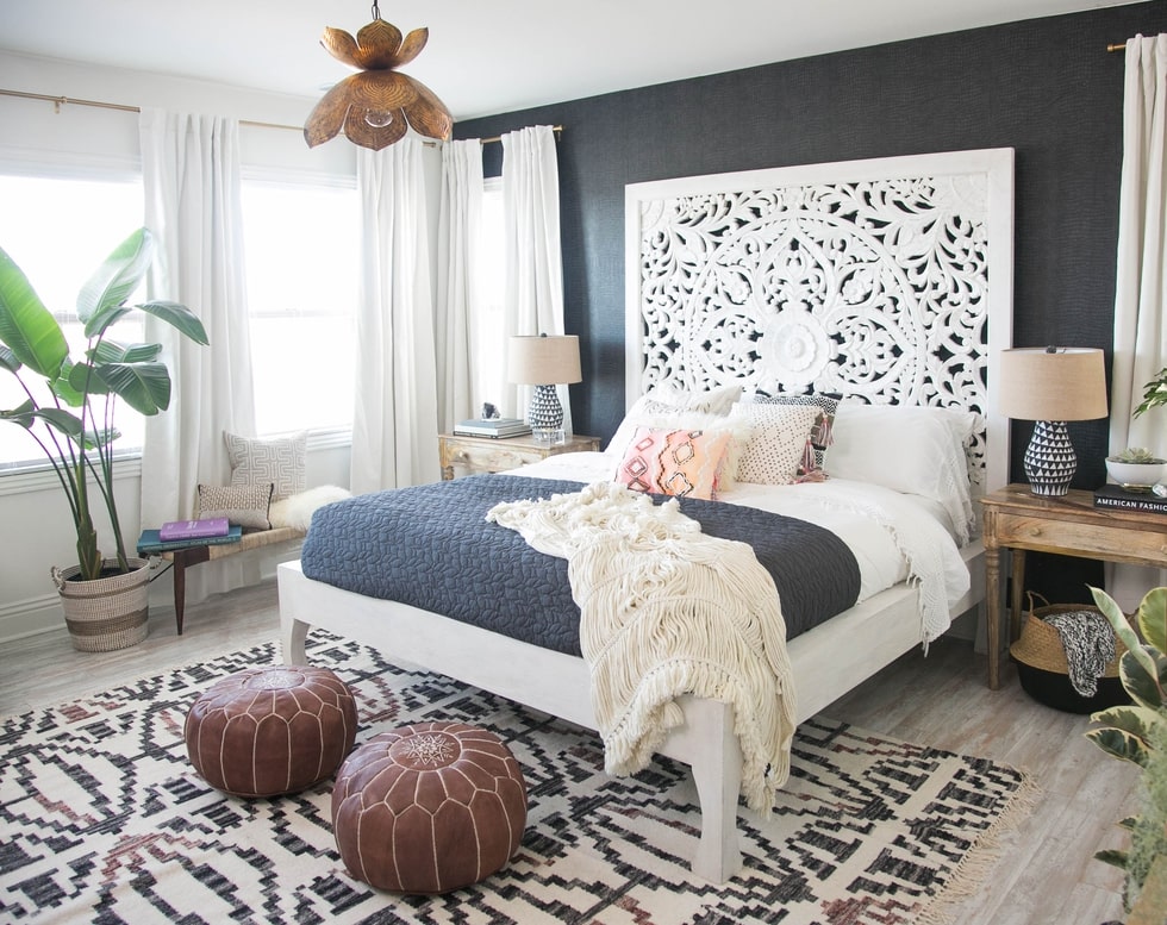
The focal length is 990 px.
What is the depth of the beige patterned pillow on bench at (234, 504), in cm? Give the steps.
Edges: (196, 506), (270, 506)
Physical size: about 35.3 cm
Size in the image = 270 - 196 = 74 px
Depth = focal length * physical size / size in the image = 990 * 35.3 / 74 = 472.3 cm
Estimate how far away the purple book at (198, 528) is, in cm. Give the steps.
Edges: (159, 532), (229, 526)
Physical size: about 31.5 cm
Size in the image = sqrt((229 - 159)^2 + (532 - 526)^2) = 70 px
Depth = focal length * physical size / size in the image = 990 * 31.5 / 70 = 445.5 cm
